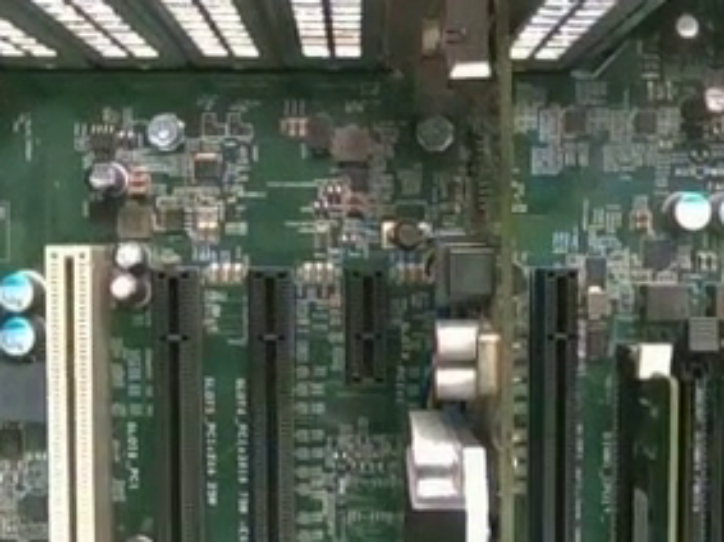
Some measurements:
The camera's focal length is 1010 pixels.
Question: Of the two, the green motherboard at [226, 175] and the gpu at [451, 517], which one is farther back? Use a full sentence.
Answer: Seen from the camera, of the green motherboard at [226, 175] and the gpu at [451, 517] the further one is the green motherboard.

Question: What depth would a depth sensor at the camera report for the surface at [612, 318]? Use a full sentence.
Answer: The surface at [612, 318] sits 22.0 centimetres from the camera.

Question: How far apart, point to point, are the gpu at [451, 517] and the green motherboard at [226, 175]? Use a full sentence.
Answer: The direct distance between the gpu at [451, 517] and the green motherboard at [226, 175] works out to 10.9 centimetres.

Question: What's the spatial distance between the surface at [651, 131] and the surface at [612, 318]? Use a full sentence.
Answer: The real-world distance between the surface at [651, 131] and the surface at [612, 318] is approximately 4.2 centimetres.

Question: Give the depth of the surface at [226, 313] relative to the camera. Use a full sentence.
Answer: In camera coordinates, the surface at [226, 313] has a depth of 22.0 centimetres.

